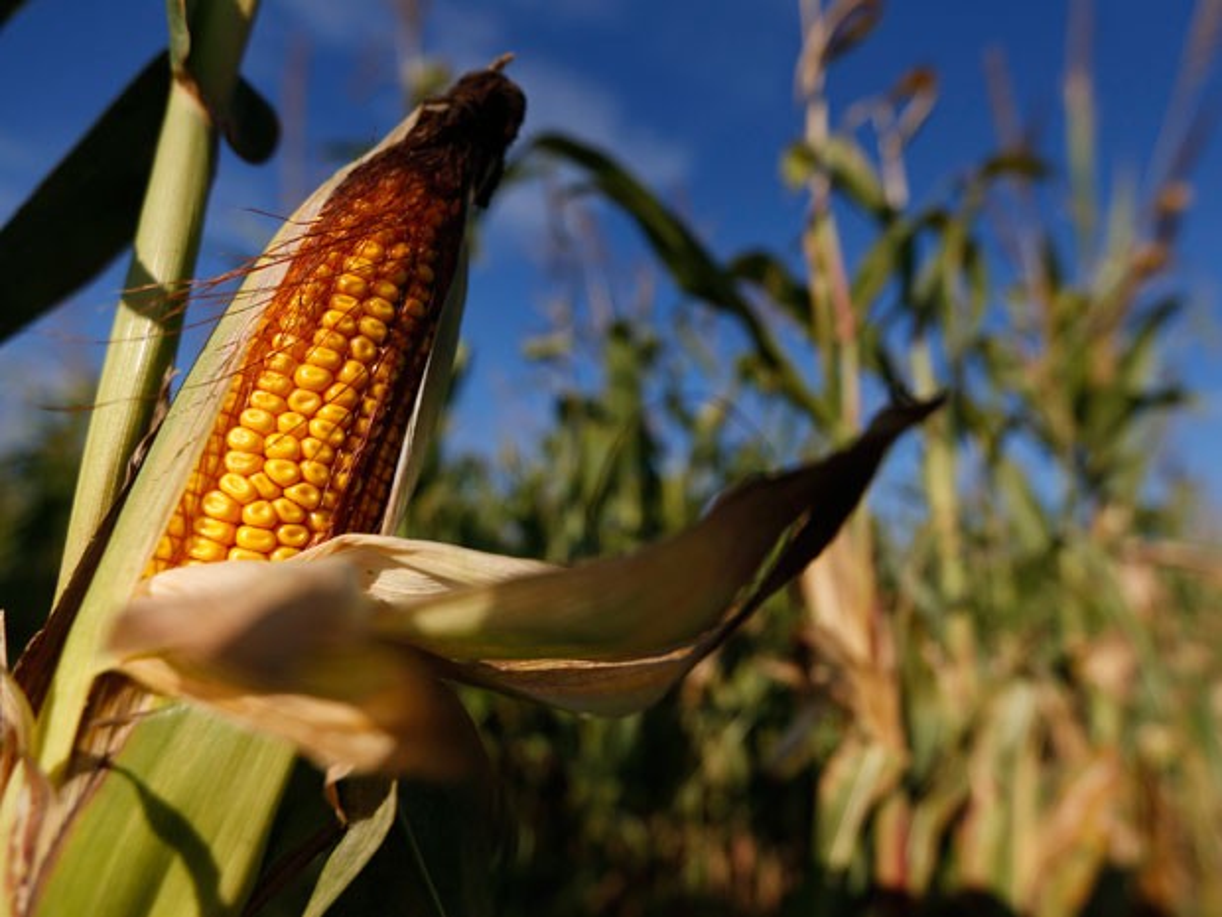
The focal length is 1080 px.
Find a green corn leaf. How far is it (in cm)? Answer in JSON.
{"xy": [479, 622], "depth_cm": 20.8}
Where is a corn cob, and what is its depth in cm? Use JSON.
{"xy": [332, 365], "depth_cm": 26.1}
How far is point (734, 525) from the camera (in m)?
0.22
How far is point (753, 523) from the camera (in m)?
0.22
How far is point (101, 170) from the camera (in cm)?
33.5
